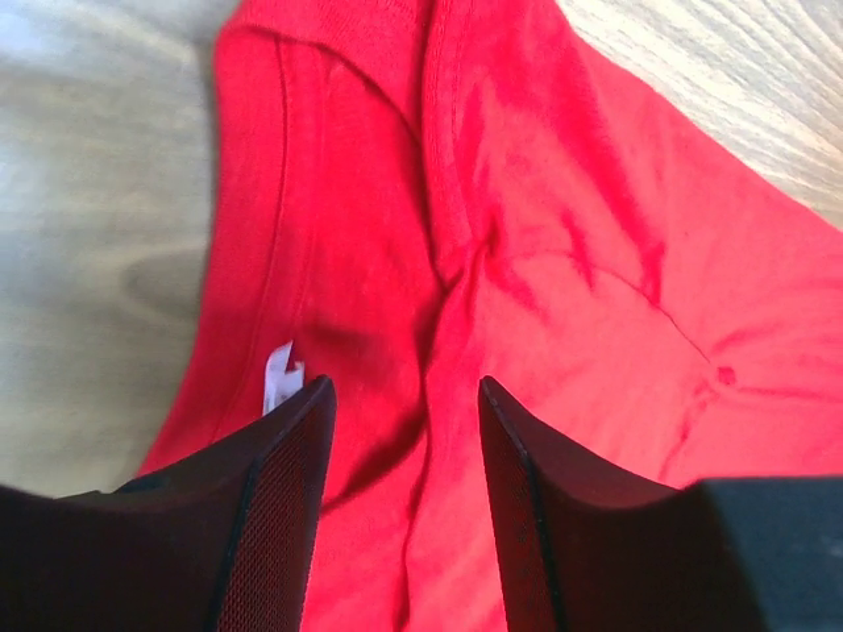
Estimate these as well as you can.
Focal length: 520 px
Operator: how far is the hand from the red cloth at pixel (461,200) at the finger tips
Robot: 6.1 cm
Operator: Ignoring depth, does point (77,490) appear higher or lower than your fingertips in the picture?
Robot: Lower
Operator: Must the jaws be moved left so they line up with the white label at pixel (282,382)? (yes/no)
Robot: Yes
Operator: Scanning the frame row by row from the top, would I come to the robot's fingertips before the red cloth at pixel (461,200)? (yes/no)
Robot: No
